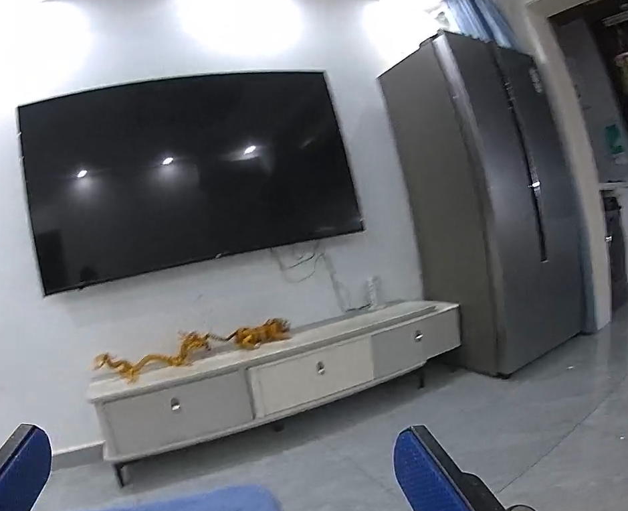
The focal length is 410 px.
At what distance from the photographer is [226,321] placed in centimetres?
183.0

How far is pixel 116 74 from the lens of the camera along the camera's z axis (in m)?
1.670

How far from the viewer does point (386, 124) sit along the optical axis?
234.0 cm

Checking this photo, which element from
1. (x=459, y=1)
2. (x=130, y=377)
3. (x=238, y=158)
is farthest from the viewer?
(x=459, y=1)

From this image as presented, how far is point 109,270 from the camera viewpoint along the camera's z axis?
5.090 feet

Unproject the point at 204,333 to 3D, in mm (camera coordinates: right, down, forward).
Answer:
(-491, 351, 1778)

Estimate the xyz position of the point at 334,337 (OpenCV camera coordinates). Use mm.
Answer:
(94, 352, 1762)

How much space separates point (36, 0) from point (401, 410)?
2.740 metres

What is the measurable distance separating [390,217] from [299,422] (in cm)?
120.1

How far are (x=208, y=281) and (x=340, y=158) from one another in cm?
91.0

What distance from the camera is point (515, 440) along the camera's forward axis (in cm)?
131.4

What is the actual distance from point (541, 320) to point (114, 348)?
2.156 meters

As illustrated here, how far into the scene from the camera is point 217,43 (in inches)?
75.25

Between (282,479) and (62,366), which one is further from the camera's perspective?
(62,366)

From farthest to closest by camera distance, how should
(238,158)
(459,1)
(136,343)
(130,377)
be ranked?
(459,1) → (238,158) → (136,343) → (130,377)

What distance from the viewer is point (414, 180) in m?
2.260

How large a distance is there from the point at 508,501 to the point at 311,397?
3.172ft

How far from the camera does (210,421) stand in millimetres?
1501

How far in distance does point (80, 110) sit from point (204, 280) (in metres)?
0.968

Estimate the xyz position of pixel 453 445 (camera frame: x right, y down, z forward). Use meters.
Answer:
(0.563, 0.683, 1.380)

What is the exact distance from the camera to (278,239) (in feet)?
6.258

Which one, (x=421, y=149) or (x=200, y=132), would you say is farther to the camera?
(x=421, y=149)

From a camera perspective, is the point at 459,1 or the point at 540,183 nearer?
the point at 540,183
